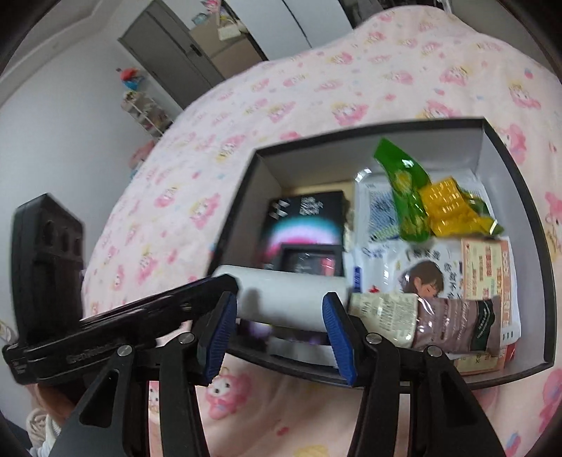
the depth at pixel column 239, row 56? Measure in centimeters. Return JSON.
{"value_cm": 142.5}
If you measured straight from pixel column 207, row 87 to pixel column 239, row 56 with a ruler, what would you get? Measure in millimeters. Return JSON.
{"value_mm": 930}
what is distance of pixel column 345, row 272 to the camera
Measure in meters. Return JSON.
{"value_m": 0.181}
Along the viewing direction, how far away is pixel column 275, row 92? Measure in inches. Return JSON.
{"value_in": 23.6}
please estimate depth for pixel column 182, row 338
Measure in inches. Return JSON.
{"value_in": 2.9}
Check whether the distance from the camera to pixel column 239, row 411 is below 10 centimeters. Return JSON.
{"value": false}
